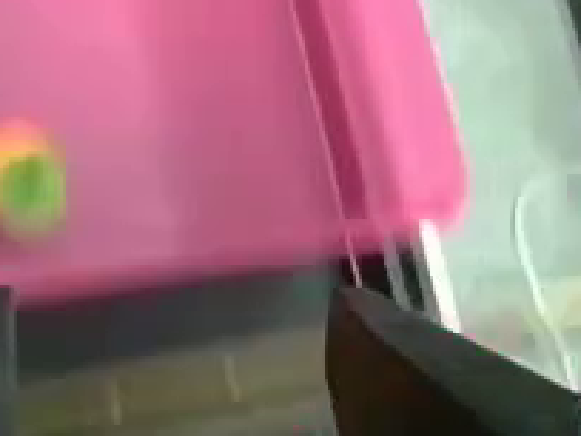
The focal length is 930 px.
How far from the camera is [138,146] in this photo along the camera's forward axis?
347 mm

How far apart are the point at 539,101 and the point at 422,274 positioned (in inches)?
50.47

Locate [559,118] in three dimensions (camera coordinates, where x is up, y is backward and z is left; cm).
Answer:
(16.4, -160.8, -42.3)

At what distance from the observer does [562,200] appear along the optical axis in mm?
1567

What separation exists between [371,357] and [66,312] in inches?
9.52

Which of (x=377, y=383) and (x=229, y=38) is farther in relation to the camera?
(x=229, y=38)

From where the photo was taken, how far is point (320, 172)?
1.254ft

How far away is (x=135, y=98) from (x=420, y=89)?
104mm

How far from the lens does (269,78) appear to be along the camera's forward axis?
1.250ft

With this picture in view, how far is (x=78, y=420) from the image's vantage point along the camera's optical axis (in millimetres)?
316

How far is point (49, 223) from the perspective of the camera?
1.060 ft

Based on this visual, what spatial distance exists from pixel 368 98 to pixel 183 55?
0.07 metres

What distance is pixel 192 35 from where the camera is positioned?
369mm

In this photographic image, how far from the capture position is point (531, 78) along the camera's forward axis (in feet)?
5.25

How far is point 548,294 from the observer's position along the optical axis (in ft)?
4.94

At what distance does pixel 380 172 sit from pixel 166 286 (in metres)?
0.09

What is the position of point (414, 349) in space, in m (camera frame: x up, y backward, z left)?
(-0.012, -0.092, -0.011)

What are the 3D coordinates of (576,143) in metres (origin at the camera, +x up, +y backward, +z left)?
(0.122, -1.611, -0.449)

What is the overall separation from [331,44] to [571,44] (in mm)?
1375
